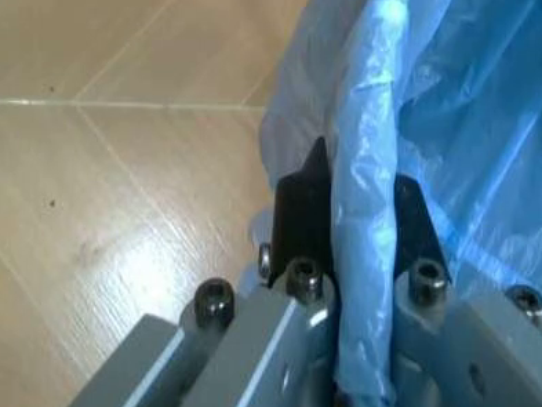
depth order the spot at (155,255) vs the spot at (370,86) - farther	the spot at (155,255)
camera range gap the spot at (3,348) over the spot at (310,236)	37.5 centimetres
the spot at (50,392) depth value	48.0 centimetres
